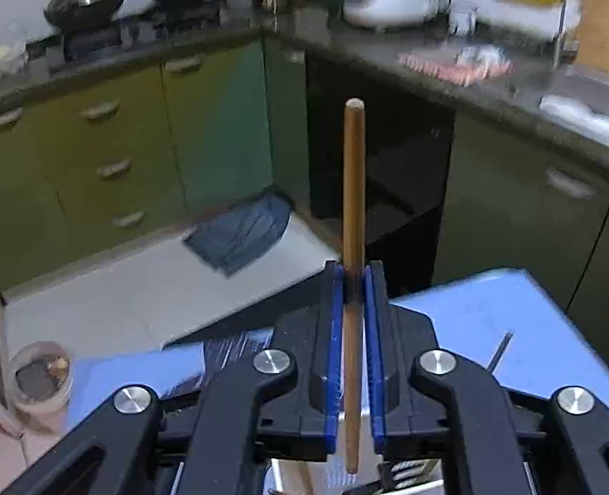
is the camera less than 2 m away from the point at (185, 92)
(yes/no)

yes

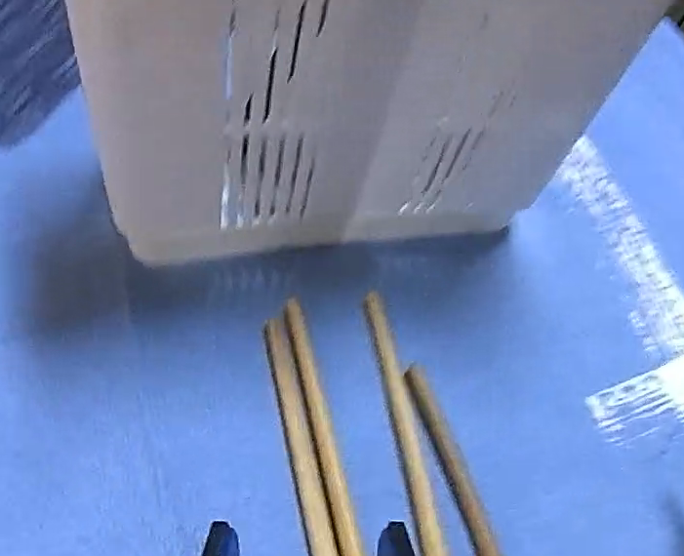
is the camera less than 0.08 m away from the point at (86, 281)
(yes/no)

no

